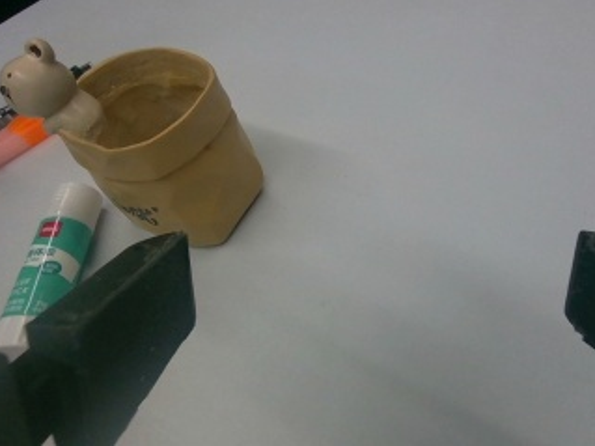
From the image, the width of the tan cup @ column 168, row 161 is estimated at 7 cm.
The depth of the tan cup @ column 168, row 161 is 17 cm.
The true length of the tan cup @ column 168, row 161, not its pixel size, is 10 cm.
